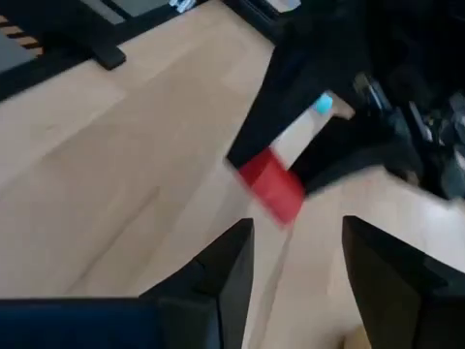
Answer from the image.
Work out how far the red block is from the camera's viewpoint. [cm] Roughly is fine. 14cm.
